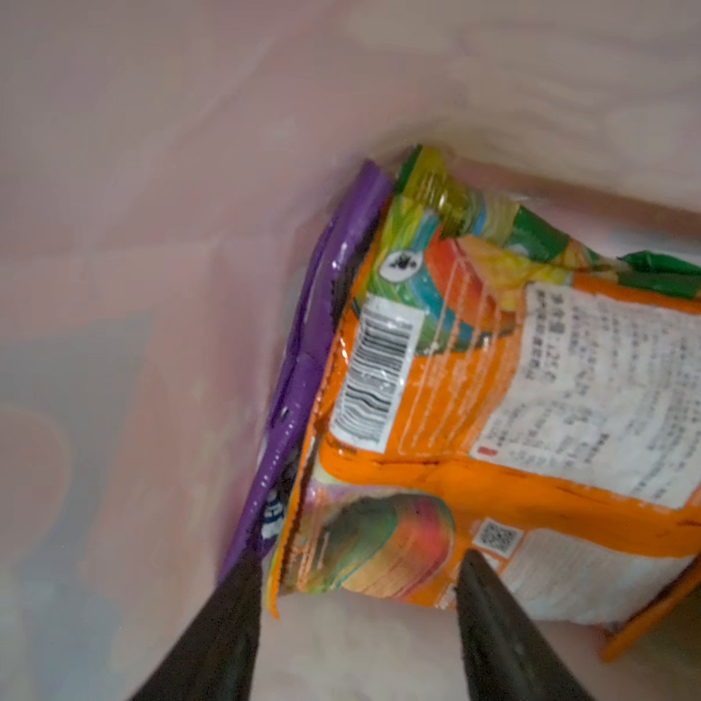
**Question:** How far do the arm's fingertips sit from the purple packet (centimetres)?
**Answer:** 7.7

